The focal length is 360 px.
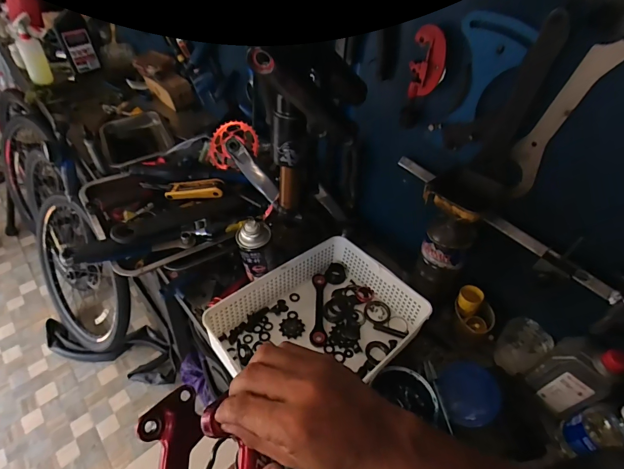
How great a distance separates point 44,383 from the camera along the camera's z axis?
1444 millimetres

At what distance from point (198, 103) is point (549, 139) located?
43.36 inches

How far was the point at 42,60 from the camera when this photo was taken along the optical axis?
1.285 meters

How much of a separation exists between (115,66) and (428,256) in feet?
4.796

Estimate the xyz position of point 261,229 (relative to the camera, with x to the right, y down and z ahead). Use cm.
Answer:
(-9.0, -0.9, 64.6)

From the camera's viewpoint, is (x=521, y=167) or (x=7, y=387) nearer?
(x=521, y=167)

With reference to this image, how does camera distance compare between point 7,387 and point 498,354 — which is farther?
point 7,387

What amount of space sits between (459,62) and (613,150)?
0.726 feet

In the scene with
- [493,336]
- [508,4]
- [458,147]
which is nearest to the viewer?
[508,4]

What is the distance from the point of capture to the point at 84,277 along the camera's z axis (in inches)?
59.44

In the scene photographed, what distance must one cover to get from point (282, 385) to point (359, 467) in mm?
81

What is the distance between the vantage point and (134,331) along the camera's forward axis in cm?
158.2

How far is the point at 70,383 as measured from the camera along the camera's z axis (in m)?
1.444

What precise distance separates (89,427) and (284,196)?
1.354 m

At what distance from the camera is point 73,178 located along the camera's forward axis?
1094 millimetres

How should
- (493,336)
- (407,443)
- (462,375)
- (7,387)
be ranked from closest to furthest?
1. (407,443)
2. (462,375)
3. (493,336)
4. (7,387)

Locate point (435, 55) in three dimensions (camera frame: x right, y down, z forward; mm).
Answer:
(175, -253, 510)

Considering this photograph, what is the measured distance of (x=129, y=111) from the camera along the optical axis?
48.66 inches

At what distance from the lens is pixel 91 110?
1227mm

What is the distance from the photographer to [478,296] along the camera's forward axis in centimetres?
63.6

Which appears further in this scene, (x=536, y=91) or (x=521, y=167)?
(x=521, y=167)

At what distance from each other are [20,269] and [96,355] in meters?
0.723

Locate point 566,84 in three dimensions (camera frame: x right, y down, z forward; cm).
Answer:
(30.7, -18.0, 43.5)
